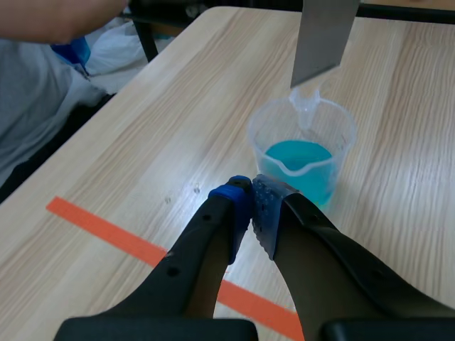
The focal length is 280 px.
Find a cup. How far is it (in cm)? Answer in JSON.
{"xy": [302, 134], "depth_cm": 30.1}
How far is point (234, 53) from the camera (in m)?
0.49
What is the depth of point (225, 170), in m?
0.34
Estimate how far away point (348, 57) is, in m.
0.45
